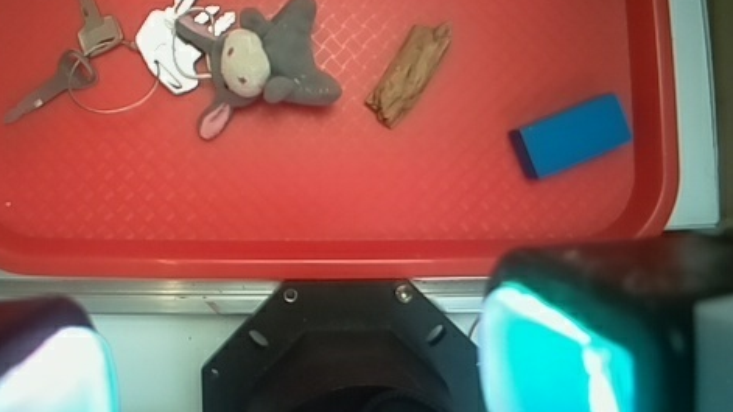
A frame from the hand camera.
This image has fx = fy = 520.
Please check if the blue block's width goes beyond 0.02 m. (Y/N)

Y.

